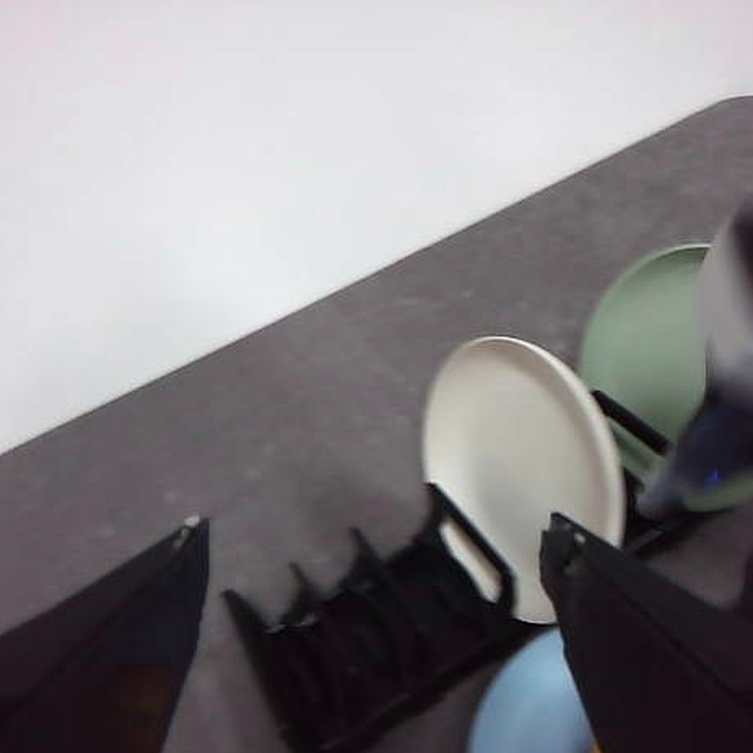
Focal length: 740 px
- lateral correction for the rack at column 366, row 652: left by 0.008 m
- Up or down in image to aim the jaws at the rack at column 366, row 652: down
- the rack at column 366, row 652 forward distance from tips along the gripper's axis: 0.326 m
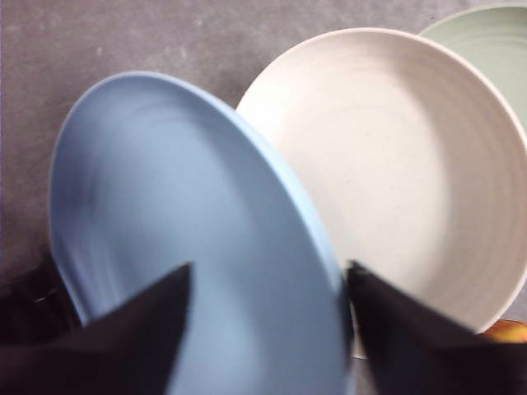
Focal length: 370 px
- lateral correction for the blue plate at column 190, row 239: left by 0.038 m
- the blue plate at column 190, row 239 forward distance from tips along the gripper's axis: 0.046 m
